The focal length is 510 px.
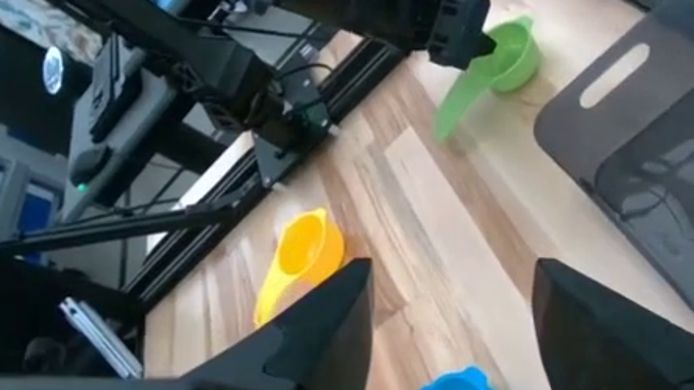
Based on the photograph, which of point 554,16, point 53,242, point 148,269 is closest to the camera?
point 554,16

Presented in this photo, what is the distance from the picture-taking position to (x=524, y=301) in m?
0.37

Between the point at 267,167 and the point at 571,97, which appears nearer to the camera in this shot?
the point at 571,97

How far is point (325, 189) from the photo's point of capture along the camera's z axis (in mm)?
616

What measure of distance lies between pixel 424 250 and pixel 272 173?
27.8cm

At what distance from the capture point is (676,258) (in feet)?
0.99

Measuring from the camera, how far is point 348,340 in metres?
0.08

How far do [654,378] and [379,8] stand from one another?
14.73 inches

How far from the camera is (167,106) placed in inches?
40.60

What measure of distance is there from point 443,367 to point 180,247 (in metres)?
0.51

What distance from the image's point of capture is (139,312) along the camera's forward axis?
0.79 m

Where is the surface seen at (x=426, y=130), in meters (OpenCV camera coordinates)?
(0.086, -0.069, 0.533)

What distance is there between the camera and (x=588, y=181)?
0.37 m

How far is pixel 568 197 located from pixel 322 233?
0.800ft

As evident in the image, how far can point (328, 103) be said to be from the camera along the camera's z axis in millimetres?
665

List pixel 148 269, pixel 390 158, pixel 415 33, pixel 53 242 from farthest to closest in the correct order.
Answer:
pixel 148 269
pixel 53 242
pixel 390 158
pixel 415 33

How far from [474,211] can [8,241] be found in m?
0.56

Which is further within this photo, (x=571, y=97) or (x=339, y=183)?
(x=339, y=183)

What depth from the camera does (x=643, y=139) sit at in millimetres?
355

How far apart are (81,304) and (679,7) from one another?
763 millimetres

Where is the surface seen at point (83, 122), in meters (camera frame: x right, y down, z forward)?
(-0.618, -0.172, 1.271)

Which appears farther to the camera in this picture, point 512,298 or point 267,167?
point 267,167

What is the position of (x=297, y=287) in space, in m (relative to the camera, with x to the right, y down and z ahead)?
(-0.049, 0.095, 0.526)
